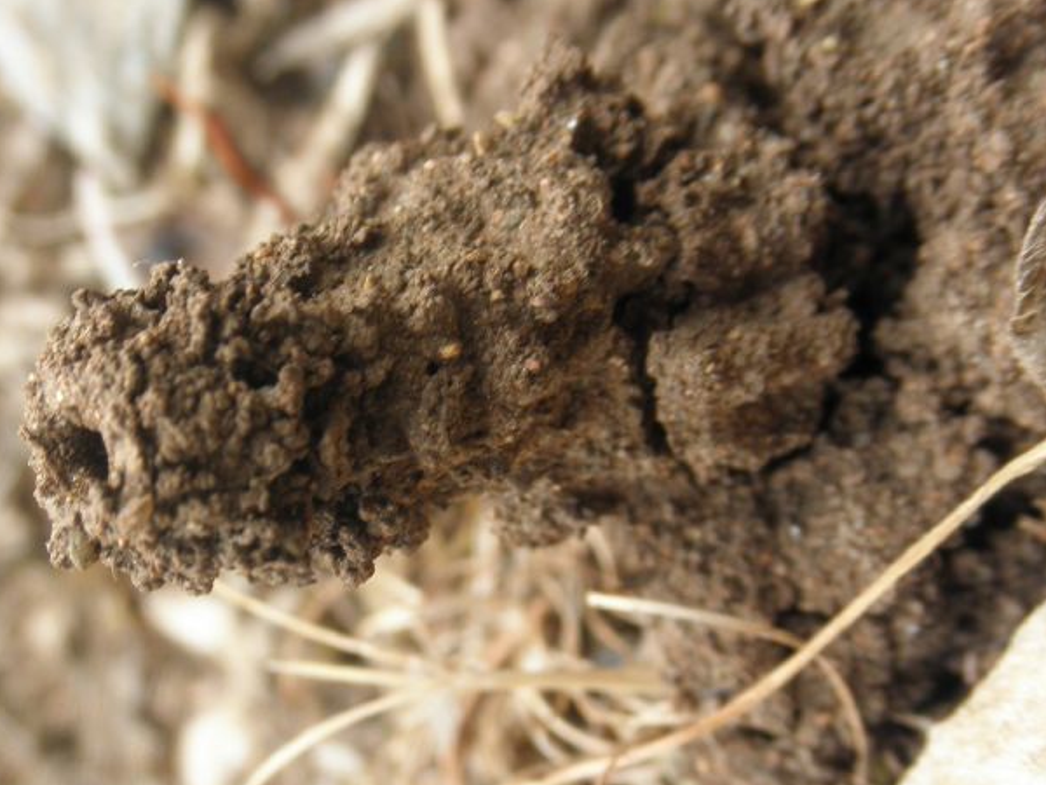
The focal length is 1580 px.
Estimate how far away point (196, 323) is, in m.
0.06
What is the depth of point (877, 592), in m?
0.07
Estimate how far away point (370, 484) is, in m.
0.06
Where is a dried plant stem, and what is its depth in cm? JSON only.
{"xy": [760, 686], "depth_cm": 7.3}
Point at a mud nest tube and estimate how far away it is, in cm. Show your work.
Location: (452, 351)
Endpoints: (37, 473), (823, 238)
Size in the image = sqrt((823 - 37)**2 + (473 - 238)**2) = 820 px
True size ~ 3.3 cm
Distance = focal length * true size / size in the image = 1580 * 3.3 / 820 = 6.4 cm
